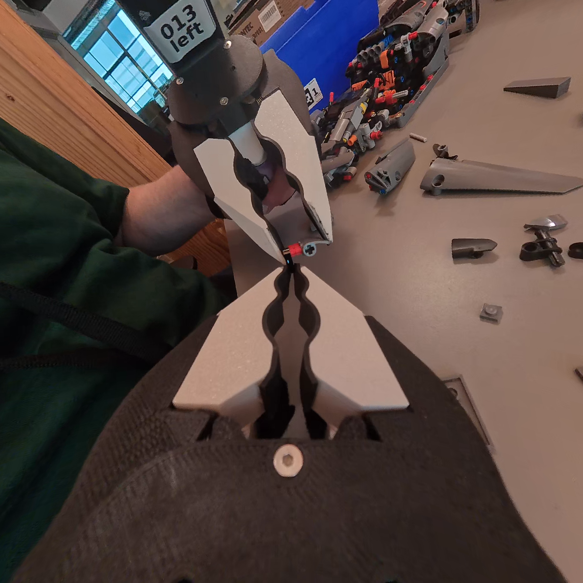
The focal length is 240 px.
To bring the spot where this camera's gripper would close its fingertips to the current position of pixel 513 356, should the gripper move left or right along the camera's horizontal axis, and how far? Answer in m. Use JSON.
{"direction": "right", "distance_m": 0.108}

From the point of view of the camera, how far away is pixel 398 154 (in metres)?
0.22

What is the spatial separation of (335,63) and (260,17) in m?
0.62

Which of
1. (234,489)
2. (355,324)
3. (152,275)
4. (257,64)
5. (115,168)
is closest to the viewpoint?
(234,489)

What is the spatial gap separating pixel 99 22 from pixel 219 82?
642.0 centimetres

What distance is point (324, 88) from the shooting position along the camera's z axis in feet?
1.28

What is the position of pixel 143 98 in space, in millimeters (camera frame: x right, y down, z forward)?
(-2791, -3641, 4622)

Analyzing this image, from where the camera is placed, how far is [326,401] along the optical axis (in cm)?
7.0

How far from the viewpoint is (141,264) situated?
247 mm

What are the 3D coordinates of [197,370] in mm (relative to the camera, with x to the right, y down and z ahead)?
(-28, 23, 72)

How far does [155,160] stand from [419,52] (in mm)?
644

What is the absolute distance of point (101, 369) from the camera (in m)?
0.17

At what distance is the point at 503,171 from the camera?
0.16 metres

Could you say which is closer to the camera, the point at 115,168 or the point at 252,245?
the point at 252,245

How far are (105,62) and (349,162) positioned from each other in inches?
251.75

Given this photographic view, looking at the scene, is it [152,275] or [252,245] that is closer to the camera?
[152,275]

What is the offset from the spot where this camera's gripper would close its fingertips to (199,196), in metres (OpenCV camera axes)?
(-0.112, -0.100, 0.143)

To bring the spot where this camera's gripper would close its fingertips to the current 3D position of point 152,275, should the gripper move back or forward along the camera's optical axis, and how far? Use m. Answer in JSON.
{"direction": "forward", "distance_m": 0.092}

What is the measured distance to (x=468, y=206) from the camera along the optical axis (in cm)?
17.4

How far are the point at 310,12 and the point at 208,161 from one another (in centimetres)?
54.6

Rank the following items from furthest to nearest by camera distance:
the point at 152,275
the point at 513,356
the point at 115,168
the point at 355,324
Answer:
the point at 115,168, the point at 152,275, the point at 513,356, the point at 355,324

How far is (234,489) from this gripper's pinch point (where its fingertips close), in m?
0.12

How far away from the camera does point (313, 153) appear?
0.15 m

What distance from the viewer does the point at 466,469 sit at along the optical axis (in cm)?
5.2

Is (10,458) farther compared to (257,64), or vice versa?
(257,64)

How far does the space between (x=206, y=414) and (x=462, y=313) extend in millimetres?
145

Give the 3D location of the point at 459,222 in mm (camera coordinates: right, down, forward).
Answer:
(118, -48, 172)
